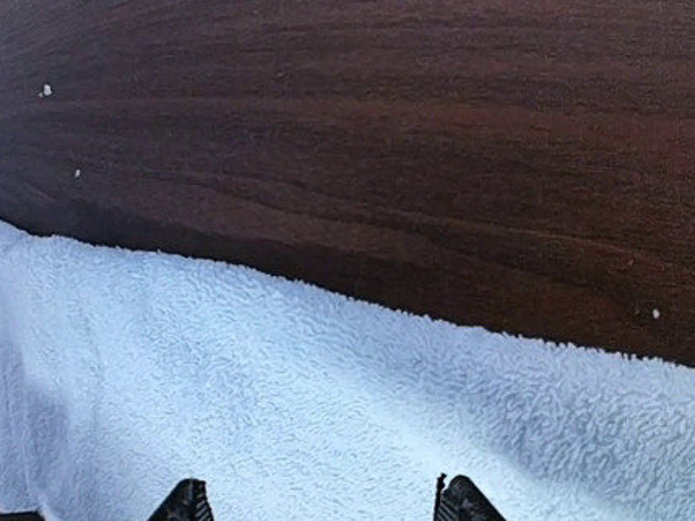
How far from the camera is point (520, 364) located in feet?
0.37

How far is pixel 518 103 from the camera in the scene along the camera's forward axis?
0.391ft

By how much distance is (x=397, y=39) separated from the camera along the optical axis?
0.13 meters

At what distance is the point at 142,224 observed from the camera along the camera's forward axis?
184 mm

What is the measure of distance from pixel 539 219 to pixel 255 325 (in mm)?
77

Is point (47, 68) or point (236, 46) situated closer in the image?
point (236, 46)

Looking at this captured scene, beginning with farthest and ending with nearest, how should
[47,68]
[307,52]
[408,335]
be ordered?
[47,68]
[307,52]
[408,335]

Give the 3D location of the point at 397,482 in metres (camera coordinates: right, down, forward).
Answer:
(0.013, 0.055, 0.128)

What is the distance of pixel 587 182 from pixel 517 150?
1.8cm

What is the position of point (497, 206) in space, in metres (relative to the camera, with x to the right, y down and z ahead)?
(0.034, -0.012, 0.122)

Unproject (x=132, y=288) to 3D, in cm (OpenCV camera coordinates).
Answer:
(-6.9, 1.0, 16.7)

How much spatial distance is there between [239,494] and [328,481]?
0.109 ft

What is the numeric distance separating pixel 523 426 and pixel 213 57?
0.14m

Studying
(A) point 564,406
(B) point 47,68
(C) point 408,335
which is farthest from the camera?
(B) point 47,68

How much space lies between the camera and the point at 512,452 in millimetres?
111

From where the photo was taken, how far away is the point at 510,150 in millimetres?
120

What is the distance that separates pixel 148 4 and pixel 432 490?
191 millimetres

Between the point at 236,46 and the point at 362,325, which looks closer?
the point at 362,325

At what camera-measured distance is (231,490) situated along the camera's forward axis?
0.16m

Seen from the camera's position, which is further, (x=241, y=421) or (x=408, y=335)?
(x=241, y=421)

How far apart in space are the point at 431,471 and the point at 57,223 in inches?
7.19

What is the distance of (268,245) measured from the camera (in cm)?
15.5

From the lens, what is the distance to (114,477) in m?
0.18
